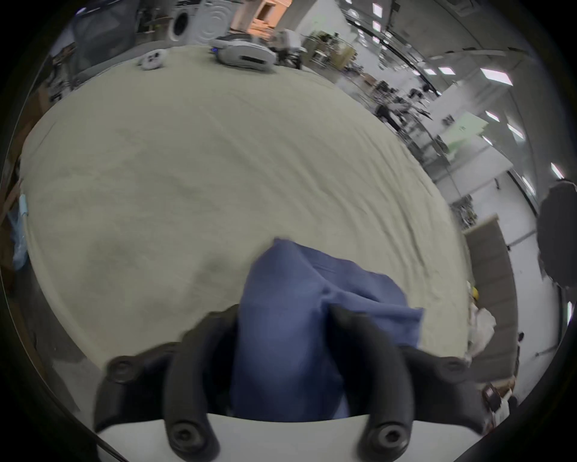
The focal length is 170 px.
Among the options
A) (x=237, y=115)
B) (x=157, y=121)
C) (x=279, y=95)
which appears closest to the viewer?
(x=157, y=121)

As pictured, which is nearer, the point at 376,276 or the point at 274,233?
the point at 274,233

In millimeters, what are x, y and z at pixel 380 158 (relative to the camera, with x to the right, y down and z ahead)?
(256, -203, 402)

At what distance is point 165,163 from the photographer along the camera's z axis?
5.53 inches

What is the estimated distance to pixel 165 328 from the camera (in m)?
0.092

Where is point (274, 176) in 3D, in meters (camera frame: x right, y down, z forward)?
(-0.018, -0.066, 0.196)

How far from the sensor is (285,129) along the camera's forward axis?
250mm

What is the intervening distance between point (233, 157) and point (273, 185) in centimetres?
5.9

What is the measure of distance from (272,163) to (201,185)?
9.3cm

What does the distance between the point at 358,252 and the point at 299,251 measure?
3.93 inches

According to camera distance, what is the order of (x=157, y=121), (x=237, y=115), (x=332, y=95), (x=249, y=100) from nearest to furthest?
(x=157, y=121)
(x=237, y=115)
(x=249, y=100)
(x=332, y=95)

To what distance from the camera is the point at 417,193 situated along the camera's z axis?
46.7 cm

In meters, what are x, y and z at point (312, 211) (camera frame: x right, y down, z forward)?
(0.028, -0.024, 0.201)

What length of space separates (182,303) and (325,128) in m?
0.382

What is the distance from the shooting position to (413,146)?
3622 mm

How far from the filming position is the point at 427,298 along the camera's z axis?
0.262m

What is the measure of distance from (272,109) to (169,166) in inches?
8.66

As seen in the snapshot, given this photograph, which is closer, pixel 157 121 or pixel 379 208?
pixel 157 121

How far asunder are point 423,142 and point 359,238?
533.8 cm

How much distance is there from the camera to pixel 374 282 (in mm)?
185

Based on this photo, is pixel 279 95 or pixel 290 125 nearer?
pixel 290 125

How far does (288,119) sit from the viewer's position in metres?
0.268

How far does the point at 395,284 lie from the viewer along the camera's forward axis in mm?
207
